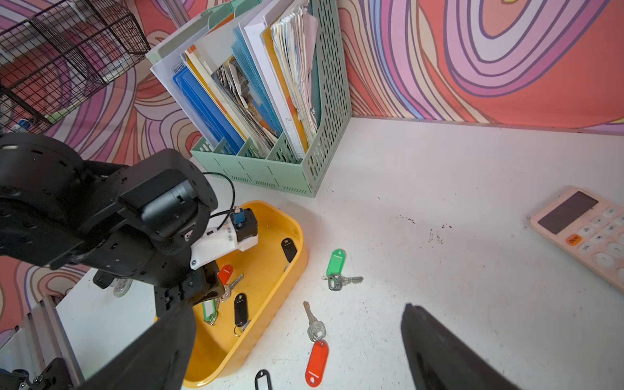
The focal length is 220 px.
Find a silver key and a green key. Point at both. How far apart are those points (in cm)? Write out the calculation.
Silver key: pixel (336, 280), depth ≈ 34.2 cm
Green key: pixel (336, 260), depth ≈ 35.9 cm
Offset in the image plane ≈ 2.5 cm
Depth offset = 35.9 − 34.2 = 1.7 cm
Distance = √(offset in the image plane² + depth offset²) = √(2.5² + 1.7²) = 3.0 cm
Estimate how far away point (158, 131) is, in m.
0.670
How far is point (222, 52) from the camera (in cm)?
39.1
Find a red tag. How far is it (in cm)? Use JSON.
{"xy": [319, 354], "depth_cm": 29.5}
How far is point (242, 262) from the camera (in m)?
0.415
